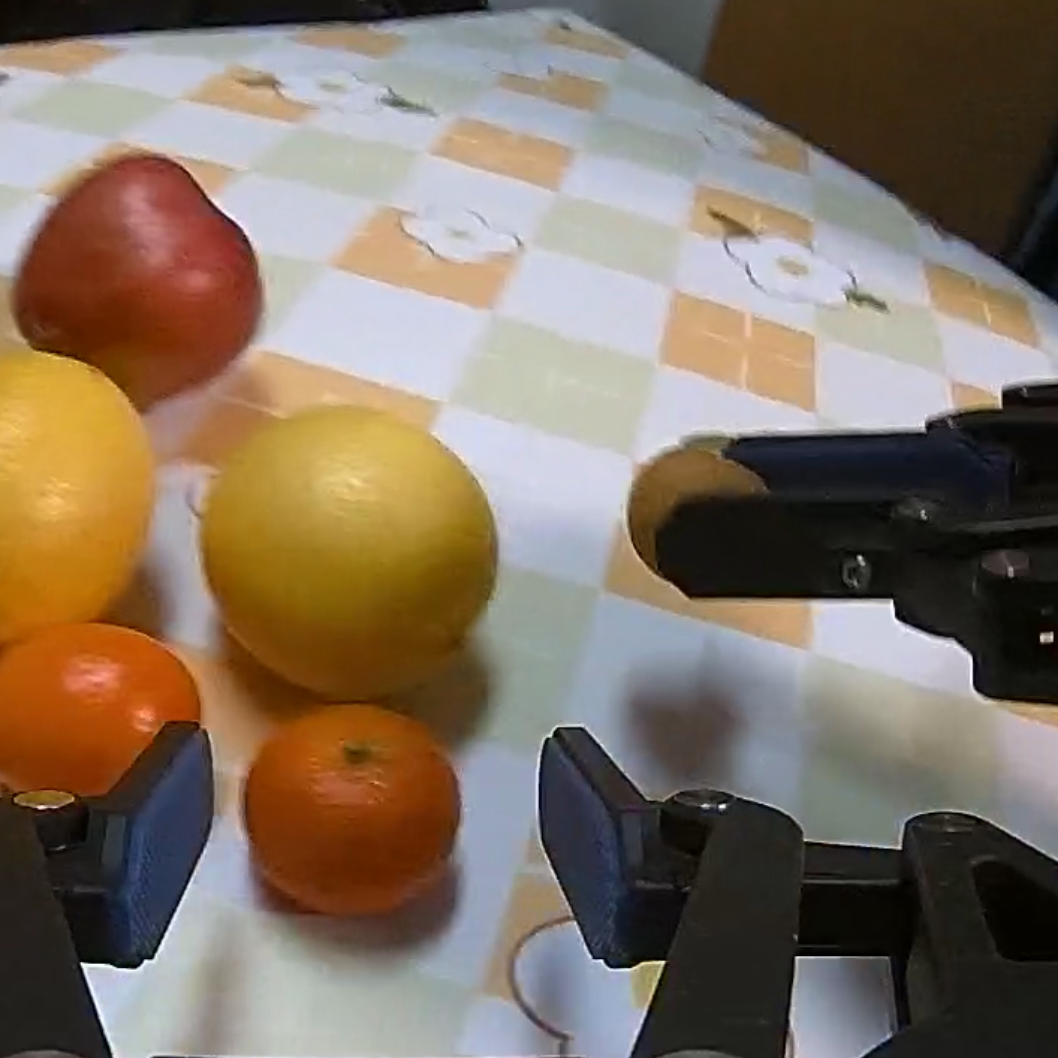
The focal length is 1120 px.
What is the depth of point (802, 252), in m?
0.439
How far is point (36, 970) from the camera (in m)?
0.073
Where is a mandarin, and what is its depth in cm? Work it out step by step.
Position in the image: (352, 804)
Opposite edges: (241, 811), (460, 811)
Size in pixels = 460 - 241 = 219 px
Physical size ≈ 3.7 cm
Depth = focal length × physical size / size in pixels = 1120 × 3.7 / 219 = 18.9 cm
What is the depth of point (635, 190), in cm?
45.6
